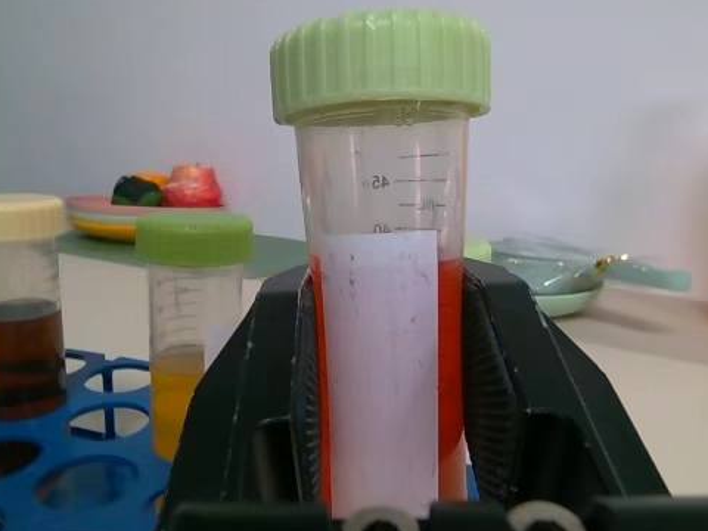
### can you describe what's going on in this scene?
a black gripper is holding a clear plastic tube with a light green cap, a blank white label and red-orange liquid inside. to the left, two more capped tubes with dark and yellow-orange liquid are by a blue rack. behind them on a pale surface are some stacked plates with colorful objects on top and a greenish dish with a clear plastic bag.

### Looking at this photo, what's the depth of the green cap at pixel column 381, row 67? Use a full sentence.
Seen from the camera, the green cap at pixel column 381, row 67 lies at a depth of 71 millimeters.

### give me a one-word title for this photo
tubes

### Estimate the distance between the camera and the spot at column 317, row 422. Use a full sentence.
As far as I can tell, the spot at column 317, row 422 is 81 millimeters from the camera.

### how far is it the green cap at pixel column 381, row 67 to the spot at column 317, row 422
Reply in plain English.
Straight-line distance, the green cap at pixel column 381, row 67 to the spot at column 317, row 422: 48 millimeters.

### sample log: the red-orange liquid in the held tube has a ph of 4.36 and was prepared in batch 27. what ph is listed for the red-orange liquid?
ph 4.36

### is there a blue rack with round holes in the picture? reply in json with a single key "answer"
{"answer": "yes"}

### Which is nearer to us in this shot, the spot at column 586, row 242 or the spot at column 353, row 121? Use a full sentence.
From the camera's viewpoint, the closer of the spot at column 586, row 242 and the spot at column 353, row 121 is the spot at column 353, row 121.

